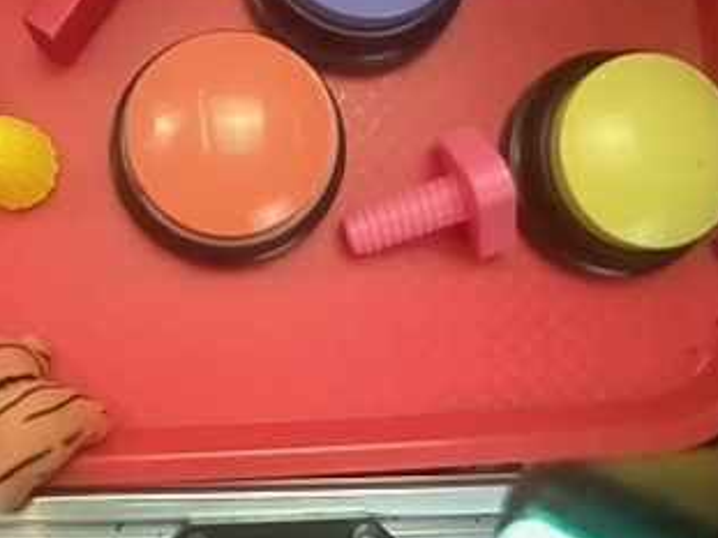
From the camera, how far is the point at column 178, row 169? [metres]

0.262

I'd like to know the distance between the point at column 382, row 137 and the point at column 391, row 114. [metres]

0.010

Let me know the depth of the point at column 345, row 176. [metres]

0.301

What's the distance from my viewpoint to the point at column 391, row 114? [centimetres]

30.6

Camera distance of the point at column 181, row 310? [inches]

11.2

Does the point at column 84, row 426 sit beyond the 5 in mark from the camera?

Yes

